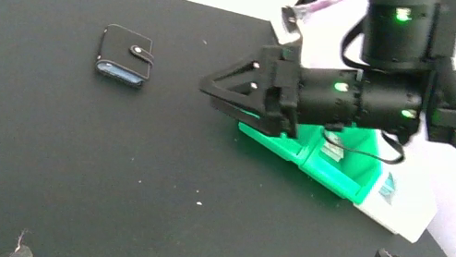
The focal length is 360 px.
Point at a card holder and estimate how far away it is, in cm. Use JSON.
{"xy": [125, 58], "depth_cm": 52.2}
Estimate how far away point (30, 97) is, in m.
0.424
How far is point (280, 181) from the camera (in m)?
0.562
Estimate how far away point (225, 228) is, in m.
0.451
